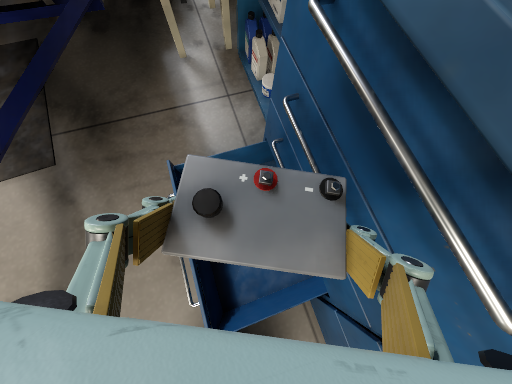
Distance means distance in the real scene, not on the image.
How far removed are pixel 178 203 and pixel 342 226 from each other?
0.467 ft

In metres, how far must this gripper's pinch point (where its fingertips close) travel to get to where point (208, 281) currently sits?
0.552

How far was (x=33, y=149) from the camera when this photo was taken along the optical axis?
94.7 cm

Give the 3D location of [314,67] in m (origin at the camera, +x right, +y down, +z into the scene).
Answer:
(0.096, -0.204, 0.295)

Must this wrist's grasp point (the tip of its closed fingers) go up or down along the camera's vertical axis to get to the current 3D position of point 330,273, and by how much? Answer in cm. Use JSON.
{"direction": "down", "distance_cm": 3.6}

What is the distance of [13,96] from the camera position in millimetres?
668

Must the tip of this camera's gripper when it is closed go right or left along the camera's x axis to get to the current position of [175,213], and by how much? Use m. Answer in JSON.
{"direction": "left", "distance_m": 0.070}

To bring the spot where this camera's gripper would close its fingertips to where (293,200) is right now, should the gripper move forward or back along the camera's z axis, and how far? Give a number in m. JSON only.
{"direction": "back", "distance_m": 0.038}

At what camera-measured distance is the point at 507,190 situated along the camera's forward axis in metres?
0.131

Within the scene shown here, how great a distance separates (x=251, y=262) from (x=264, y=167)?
83mm

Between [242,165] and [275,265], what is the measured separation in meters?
0.091

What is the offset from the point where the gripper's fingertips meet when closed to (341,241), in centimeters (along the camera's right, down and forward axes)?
(7.0, 1.3, -4.6)

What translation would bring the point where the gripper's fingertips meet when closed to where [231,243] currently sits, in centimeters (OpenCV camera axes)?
(-2.2, 1.3, -5.1)

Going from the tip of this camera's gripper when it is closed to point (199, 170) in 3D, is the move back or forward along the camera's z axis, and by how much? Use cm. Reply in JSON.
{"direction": "back", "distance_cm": 3.5}

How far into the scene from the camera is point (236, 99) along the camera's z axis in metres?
1.120

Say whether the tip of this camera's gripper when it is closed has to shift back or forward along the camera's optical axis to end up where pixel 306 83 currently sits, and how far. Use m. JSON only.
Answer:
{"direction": "forward", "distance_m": 0.137}

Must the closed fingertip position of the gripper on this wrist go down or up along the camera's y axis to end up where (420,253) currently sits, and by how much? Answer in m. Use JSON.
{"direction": "down", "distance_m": 0.044}

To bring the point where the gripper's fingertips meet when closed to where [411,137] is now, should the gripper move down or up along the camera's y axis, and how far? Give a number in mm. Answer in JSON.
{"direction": "up", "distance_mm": 85}

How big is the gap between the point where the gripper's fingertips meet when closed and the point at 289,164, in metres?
0.363

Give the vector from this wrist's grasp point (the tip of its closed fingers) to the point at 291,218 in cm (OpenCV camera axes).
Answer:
(2.8, -0.6, -4.3)
